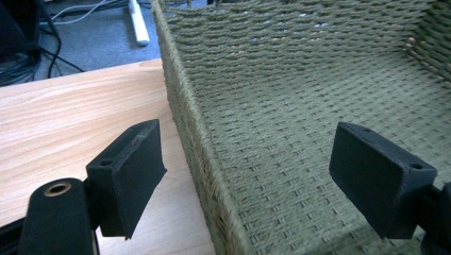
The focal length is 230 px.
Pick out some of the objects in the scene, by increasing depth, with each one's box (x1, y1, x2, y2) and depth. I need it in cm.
- green woven basket: [152, 0, 451, 254], 29.5 cm
- white power strip: [129, 0, 150, 47], 137.3 cm

